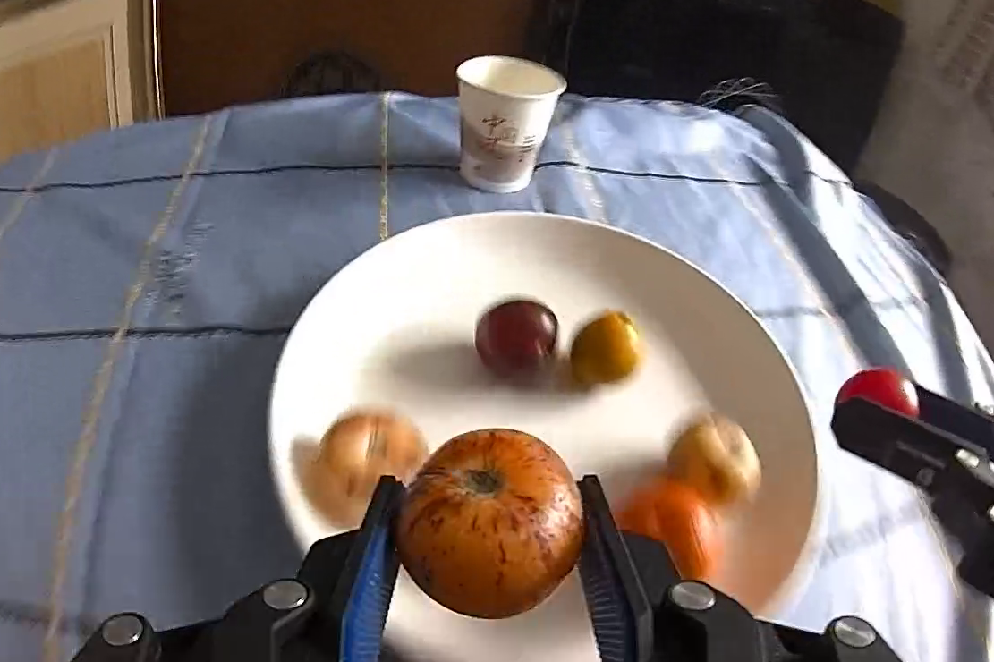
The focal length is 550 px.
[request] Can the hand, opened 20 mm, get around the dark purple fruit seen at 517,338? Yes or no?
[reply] No
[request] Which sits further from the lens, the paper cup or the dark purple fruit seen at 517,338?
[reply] The paper cup
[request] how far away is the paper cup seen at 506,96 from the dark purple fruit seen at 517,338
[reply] Around 175 mm
